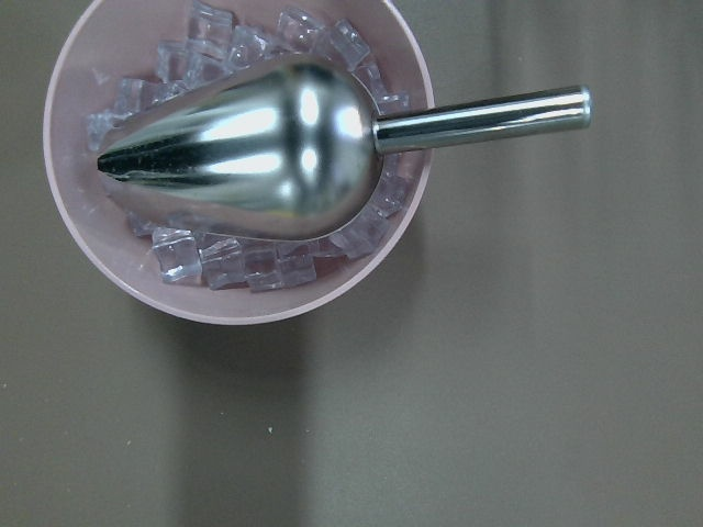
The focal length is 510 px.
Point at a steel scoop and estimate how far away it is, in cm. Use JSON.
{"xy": [269, 153], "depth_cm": 24.3}
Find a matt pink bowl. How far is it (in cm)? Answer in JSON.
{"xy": [111, 44], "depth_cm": 27.9}
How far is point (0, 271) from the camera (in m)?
0.360
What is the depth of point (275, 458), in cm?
34.9
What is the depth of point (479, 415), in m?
0.344
